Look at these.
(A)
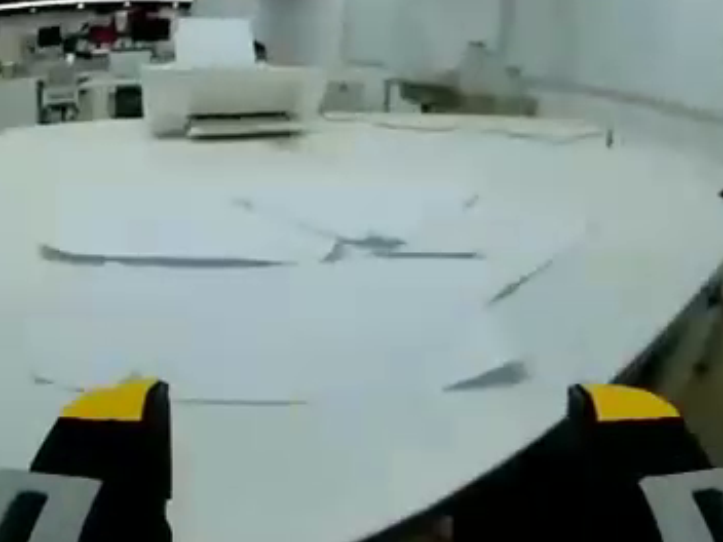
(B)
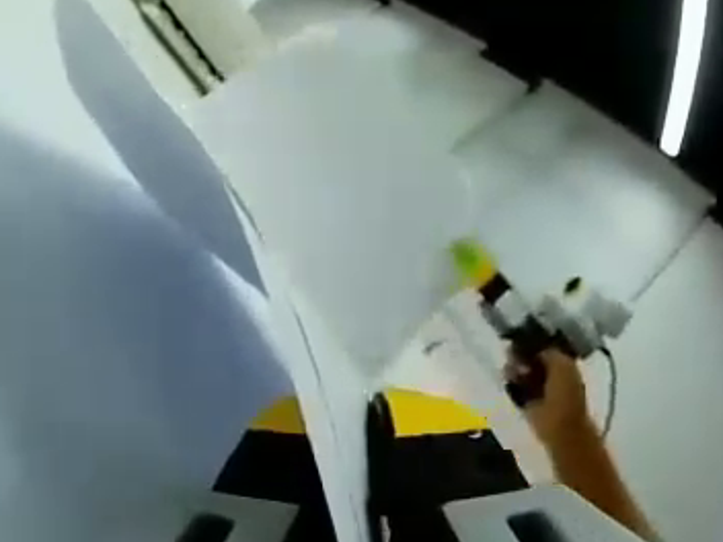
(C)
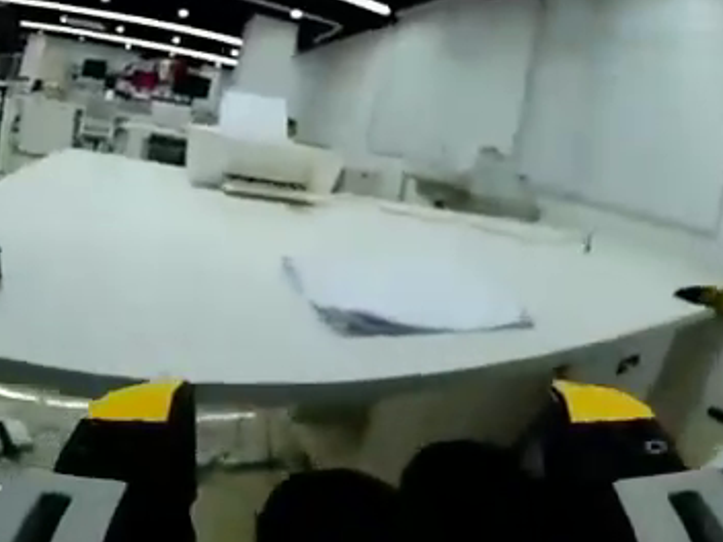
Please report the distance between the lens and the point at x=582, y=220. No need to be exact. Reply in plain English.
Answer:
257 centimetres or so.
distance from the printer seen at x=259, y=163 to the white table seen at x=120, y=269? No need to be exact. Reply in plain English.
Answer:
I get 75 centimetres.
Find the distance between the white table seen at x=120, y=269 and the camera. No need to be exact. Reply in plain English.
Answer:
It's roughly 42 centimetres from the lens.
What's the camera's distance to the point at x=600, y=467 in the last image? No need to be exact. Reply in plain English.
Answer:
7 centimetres or so.
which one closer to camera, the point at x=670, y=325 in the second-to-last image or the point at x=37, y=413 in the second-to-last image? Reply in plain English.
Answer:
The point at x=37, y=413 in the second-to-last image is closer to the camera.
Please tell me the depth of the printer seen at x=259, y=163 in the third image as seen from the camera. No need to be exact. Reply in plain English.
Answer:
111 centimetres.
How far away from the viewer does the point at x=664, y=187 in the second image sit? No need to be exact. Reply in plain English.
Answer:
It's 234 centimetres away.
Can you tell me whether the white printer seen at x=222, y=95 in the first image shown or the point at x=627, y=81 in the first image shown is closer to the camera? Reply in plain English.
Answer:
Looks like the white printer seen at x=222, y=95 in the first image shown.
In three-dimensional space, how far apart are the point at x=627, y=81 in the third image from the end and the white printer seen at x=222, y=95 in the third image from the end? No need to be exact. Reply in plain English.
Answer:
Just about 226 centimetres.
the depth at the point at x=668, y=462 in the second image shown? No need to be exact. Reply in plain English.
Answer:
That's 171 centimetres.
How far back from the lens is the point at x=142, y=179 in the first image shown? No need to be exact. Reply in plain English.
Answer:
Depth: 54 centimetres.
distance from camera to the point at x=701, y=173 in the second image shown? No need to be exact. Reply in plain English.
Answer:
225 centimetres.
